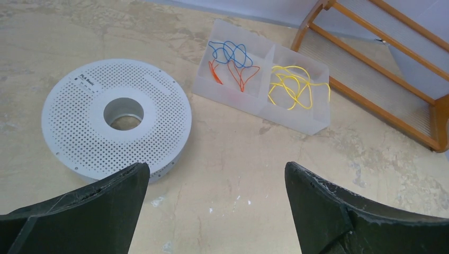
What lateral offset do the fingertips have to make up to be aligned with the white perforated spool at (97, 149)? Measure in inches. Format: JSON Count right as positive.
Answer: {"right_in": -6.5}
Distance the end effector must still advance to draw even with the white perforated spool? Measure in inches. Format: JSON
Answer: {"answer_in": 3.9}
